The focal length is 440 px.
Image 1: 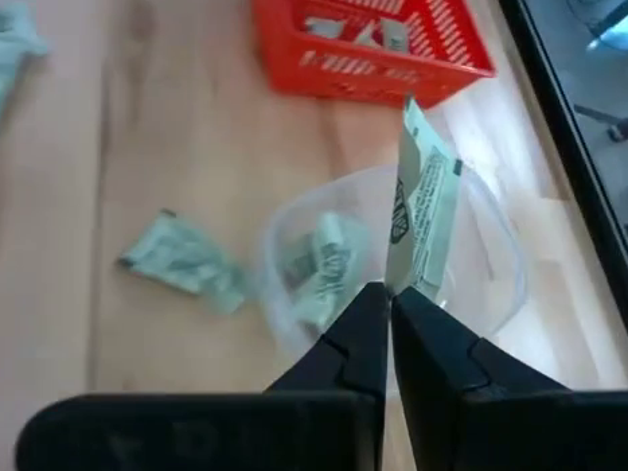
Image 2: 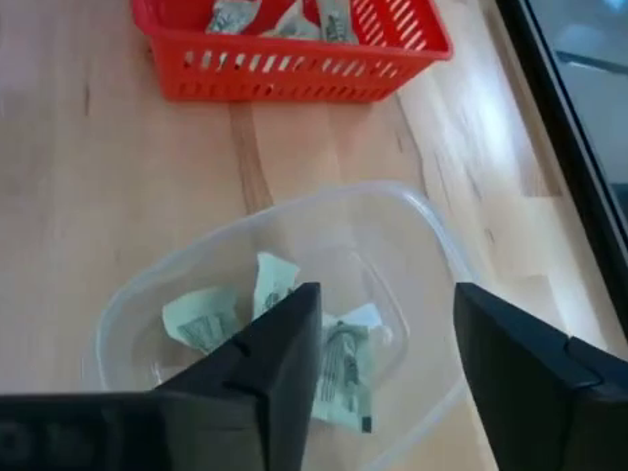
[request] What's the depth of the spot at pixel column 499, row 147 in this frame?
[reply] about 291 millimetres
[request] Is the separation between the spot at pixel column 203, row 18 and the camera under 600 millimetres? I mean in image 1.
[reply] yes
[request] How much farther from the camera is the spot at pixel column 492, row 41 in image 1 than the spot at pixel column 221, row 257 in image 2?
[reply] 205 millimetres
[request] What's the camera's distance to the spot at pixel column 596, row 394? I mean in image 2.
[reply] about 56 millimetres
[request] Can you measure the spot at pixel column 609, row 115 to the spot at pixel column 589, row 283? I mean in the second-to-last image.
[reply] about 2365 millimetres
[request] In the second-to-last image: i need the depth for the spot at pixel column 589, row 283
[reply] about 319 millimetres
